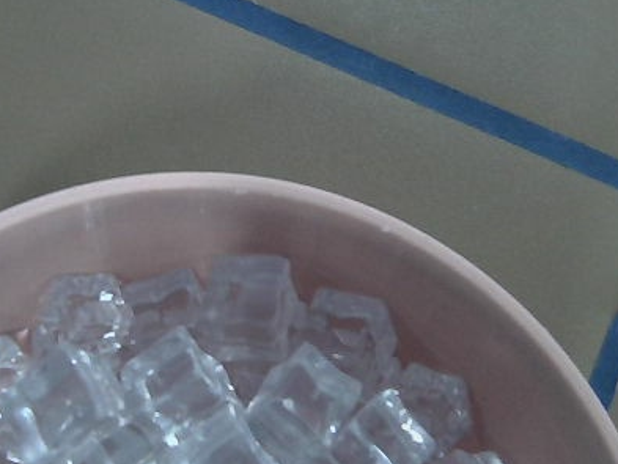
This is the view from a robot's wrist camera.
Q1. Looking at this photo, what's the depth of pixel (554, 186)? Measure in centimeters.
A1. 26.5 centimeters from the camera.

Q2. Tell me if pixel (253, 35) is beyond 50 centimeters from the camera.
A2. No.

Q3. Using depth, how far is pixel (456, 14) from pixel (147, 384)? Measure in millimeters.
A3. The distance is about 171 millimeters.

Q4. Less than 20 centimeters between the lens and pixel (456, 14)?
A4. No.

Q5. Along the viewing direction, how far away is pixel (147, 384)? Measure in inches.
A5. Close to 7.5 inches.

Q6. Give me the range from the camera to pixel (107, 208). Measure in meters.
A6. 0.159 meters or so.

